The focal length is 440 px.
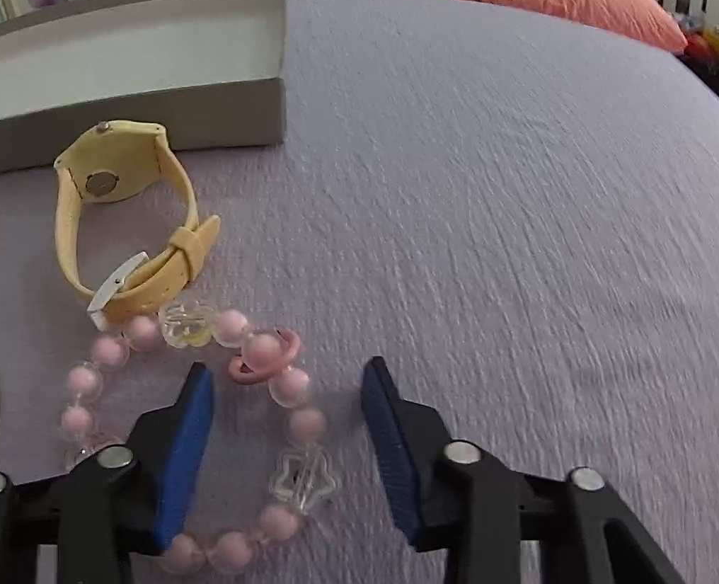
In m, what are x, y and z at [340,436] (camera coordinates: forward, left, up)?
(0.122, 0.005, -0.042)

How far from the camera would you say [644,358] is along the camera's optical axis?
14.5cm

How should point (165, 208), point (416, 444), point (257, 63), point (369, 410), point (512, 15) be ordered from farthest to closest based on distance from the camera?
point (512, 15) > point (257, 63) > point (165, 208) > point (369, 410) > point (416, 444)

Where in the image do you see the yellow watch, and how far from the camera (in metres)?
(120, 185), 0.158 metres

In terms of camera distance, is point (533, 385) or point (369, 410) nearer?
point (369, 410)

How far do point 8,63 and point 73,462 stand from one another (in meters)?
0.359

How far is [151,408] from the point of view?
0.389ft

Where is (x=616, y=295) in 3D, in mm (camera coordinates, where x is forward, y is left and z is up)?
(161, -109, -3)

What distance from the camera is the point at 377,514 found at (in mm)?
110

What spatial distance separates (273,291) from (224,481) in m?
0.066

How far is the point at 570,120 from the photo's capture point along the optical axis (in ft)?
0.778

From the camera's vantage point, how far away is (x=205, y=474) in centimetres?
11.0

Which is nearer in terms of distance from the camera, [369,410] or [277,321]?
[369,410]

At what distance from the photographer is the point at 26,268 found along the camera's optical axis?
0.140 meters

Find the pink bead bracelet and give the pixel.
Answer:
(290,391)

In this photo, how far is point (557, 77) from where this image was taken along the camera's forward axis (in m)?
0.274

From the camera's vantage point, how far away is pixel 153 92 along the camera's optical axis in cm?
15.4

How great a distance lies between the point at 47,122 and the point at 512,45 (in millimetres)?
332

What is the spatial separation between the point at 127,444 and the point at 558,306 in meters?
0.148

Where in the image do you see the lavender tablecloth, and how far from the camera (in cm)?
[502,228], 17.6 cm
